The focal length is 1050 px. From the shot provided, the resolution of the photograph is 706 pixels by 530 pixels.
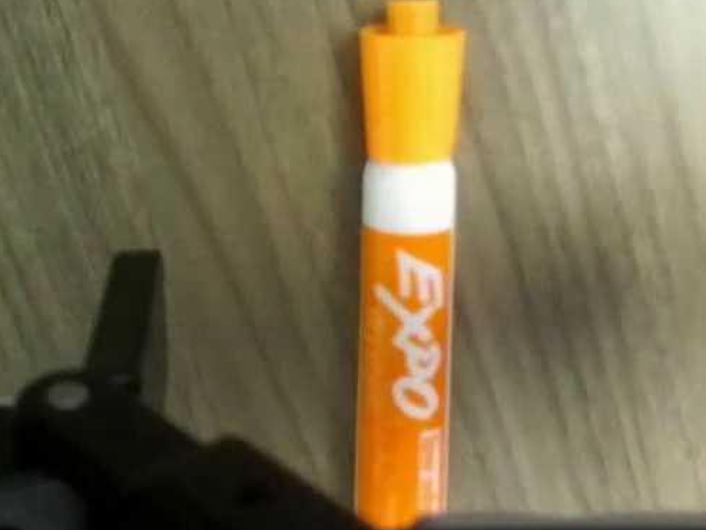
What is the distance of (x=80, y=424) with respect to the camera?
10.9cm

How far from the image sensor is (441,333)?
0.213 metres

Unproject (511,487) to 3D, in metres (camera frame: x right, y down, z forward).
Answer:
(0.034, 0.047, 0.233)

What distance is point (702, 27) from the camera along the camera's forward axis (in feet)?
0.658

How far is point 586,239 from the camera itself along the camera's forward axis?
21.5cm

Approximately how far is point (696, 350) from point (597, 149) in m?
0.047

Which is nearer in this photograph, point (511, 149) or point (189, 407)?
point (511, 149)

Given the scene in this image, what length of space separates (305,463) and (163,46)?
95 mm

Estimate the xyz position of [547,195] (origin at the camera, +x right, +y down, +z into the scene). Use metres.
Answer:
(0.038, -0.014, 0.212)

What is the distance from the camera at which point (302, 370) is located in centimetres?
22.6

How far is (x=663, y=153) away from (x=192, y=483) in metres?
0.143

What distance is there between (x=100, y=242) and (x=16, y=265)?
0.020 metres

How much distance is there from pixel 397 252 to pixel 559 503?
2.75 inches

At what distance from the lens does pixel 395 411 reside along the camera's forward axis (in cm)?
21.7

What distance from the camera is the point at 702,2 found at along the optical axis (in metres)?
0.199

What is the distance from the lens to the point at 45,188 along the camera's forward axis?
214 mm

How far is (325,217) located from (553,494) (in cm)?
7.8

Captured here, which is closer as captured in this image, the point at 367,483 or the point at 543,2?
the point at 543,2

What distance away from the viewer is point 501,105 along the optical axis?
0.206m

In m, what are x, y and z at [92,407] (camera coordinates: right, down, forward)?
(-0.028, 0.015, 0.112)

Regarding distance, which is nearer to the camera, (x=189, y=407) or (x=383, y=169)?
(x=383, y=169)
